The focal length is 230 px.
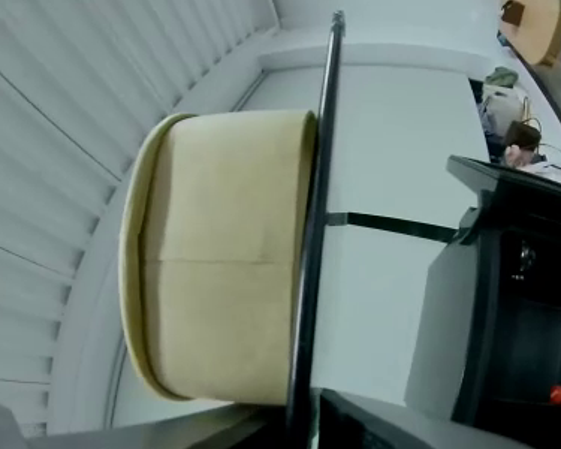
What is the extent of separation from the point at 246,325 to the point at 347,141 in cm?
159.2

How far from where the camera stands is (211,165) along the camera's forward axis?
3.34 inches

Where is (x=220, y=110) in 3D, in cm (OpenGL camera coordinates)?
(-54.7, 104.3, -204.5)

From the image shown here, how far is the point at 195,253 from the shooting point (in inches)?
3.06

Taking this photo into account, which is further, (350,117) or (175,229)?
(350,117)

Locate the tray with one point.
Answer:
(551, 333)

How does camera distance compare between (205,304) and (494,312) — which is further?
(494,312)

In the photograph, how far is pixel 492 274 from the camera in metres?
0.23

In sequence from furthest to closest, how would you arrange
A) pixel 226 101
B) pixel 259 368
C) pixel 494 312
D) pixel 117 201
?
pixel 226 101
pixel 117 201
pixel 494 312
pixel 259 368

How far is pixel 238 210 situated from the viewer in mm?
78

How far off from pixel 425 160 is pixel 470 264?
1.17 m

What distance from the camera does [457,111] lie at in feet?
4.51

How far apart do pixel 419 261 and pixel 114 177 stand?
2.05m

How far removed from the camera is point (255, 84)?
7.834ft

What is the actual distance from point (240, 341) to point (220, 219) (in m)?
0.04

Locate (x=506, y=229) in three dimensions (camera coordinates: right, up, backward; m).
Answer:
(0.334, 0.013, -0.246)

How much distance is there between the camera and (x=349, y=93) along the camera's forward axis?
181.0cm

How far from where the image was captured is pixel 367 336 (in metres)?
0.83
